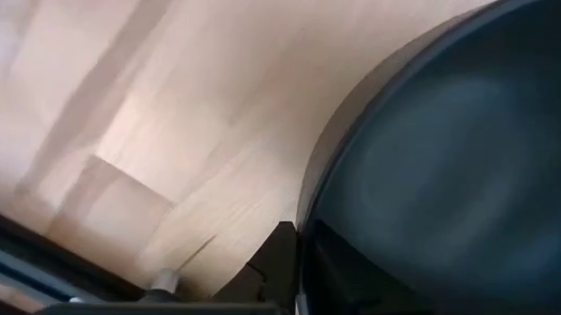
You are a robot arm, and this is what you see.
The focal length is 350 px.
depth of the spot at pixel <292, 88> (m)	0.17
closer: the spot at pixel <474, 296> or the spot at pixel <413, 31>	spot at pixel <474, 296>
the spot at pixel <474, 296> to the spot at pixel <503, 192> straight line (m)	0.04
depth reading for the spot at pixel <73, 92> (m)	0.16
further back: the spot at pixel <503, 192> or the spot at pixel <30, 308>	spot at pixel <30, 308>
